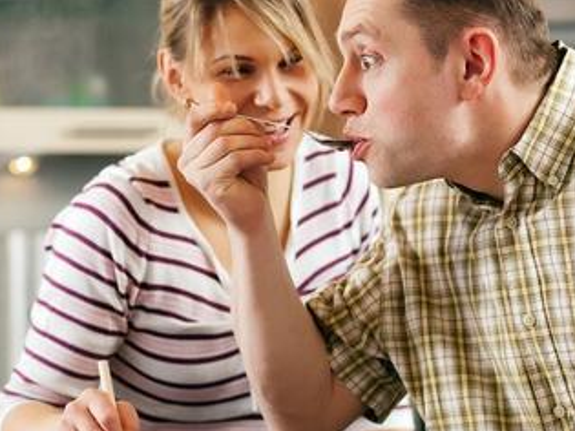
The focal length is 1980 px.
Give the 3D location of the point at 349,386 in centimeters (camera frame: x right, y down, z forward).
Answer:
(7, 18, 210)

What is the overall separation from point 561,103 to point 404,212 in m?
0.24

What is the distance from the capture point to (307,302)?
2.11 m

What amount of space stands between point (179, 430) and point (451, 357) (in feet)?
1.16

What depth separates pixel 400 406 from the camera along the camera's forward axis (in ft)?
7.83

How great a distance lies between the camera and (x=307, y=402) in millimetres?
2054

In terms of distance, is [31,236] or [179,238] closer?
[179,238]

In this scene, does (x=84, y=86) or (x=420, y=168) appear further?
(x=84, y=86)

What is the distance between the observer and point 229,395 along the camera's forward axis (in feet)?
7.27

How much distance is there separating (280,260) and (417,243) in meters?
0.15

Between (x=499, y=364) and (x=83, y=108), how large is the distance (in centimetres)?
188

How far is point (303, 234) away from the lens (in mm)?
2285

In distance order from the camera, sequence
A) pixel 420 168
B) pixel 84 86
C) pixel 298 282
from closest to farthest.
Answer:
1. pixel 420 168
2. pixel 298 282
3. pixel 84 86

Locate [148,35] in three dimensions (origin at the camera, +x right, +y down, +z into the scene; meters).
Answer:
(-0.26, -0.34, 3.78)

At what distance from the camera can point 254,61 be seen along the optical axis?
2.14 metres

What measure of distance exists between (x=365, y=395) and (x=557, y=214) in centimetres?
33

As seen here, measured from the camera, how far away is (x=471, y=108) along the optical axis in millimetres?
1916

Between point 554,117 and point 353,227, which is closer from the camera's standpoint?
point 554,117

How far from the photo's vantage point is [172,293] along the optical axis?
2.19m

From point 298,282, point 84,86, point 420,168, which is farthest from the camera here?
point 84,86

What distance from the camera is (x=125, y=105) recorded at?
3.78 m

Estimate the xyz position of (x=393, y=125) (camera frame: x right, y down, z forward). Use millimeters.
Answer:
(101, -86, 1905)

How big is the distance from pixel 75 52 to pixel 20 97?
14 cm
